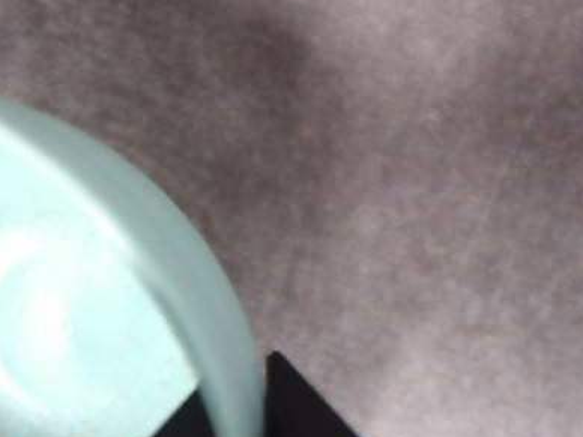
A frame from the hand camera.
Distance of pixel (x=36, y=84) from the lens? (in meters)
Around 0.137 meters.
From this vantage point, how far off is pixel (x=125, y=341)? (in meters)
Close to 0.144 meters.
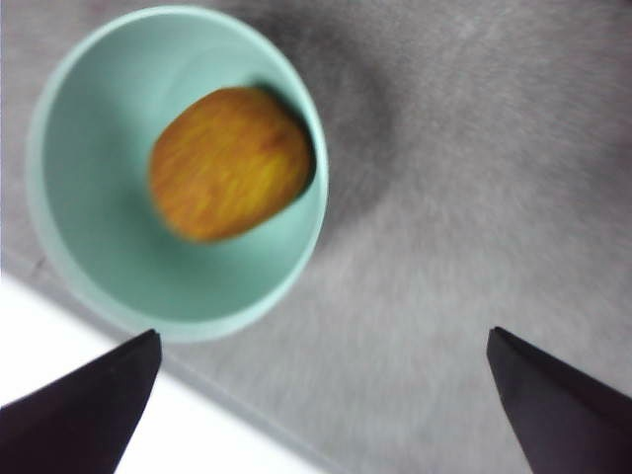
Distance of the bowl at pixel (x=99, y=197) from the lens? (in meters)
Around 0.198 meters.
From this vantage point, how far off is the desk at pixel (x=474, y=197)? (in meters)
Close to 0.199 meters.
